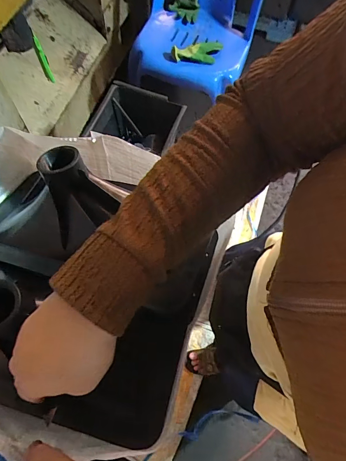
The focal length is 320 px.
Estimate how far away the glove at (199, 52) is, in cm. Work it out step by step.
Edges: (171, 49), (222, 49)
Actual size ~ 18.0 cm
Size in pixels = 222 - 171 = 51 px
Distance = focal length * actual size / size in pixels = 320 * 18.0 / 51 = 112.9 cm
